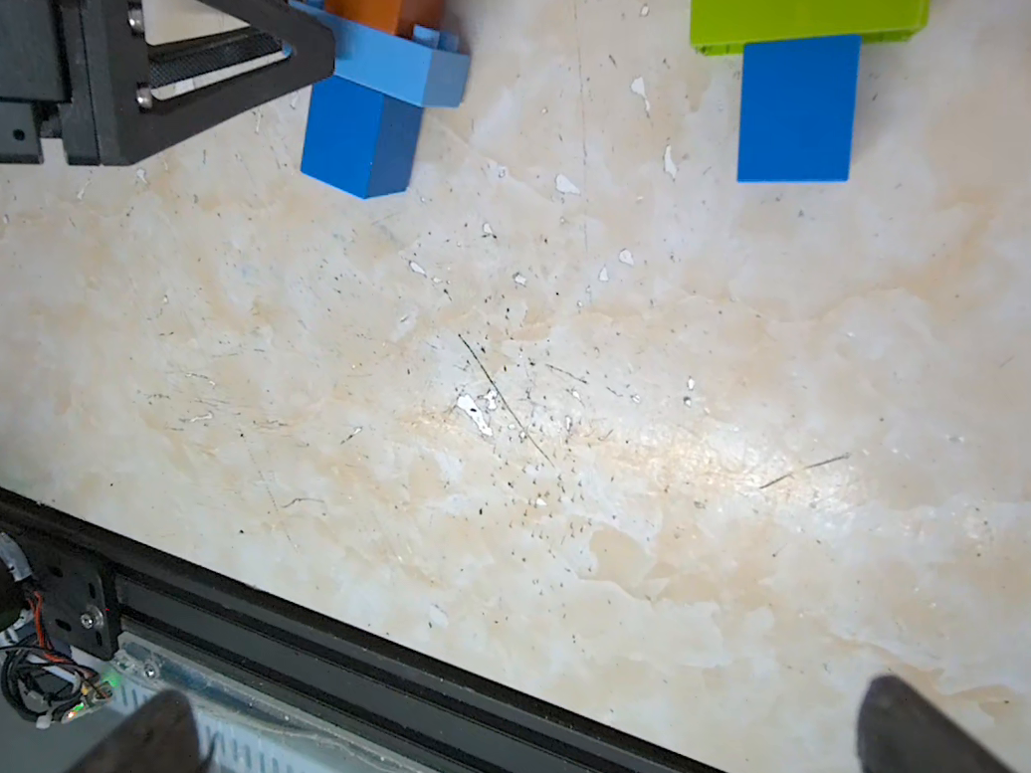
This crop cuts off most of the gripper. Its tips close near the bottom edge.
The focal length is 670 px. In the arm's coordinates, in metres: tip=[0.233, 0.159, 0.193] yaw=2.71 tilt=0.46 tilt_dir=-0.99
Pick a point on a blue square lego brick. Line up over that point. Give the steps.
Blue square lego brick: pixel (802, 74)
Spot straight below the gripper: (711, 377)
Gap right in the picture ~ 0.024 m
Gap up in the picture ~ 0.098 m
Picture right, in the arm's axes = (cos(yaw), sin(yaw)) = (cos(2.71), sin(2.71)) = (-0.908, 0.418)
Picture up, in the arm's axes = (-sin(yaw), cos(yaw)) = (-0.418, -0.908)
Move = gap right * picture right + gap up * picture up = 0.024 * (-0.908, 0.418) + 0.098 * (-0.418, -0.908) = (-0.063, -0.079) m
Goal = tip + move = (0.233, 0.159) + (-0.063, -0.079) = (0.170, 0.080) m
Distance to move = sqrt((-0.063)**2 + (-0.079)**2) = 0.101 m
Lined up before moving (within 0.02 m)? 0.101 >= 0.02, so no
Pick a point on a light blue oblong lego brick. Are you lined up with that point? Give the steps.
Light blue oblong lego brick: pixel (411, 70)
Spot straight below the gripper: (711, 377)
Gap right in the picture ~ -0.108 m
Gap up in the picture ~ 0.105 m
Picture right, in the arm's axes = (cos(yaw), sin(yaw)) = (cos(2.71), sin(2.71)) = (-0.908, 0.418)
Picture up, in the arm's axes = (-sin(yaw), cos(yaw)) = (-0.418, -0.908)
Move = gap right * picture right + gap up * picture up = -0.108 * (-0.908, 0.418) + 0.105 * (-0.418, -0.908) = (0.054, -0.140) m
Goal = tip + move = (0.233, 0.159) + (0.054, -0.140) = (0.287, 0.019) m
Distance to move = sqrt(0.054**2 + (-0.140)**2) = 0.150 m
Lined up (within 0.02 m)? 0.150 >= 0.02, so no
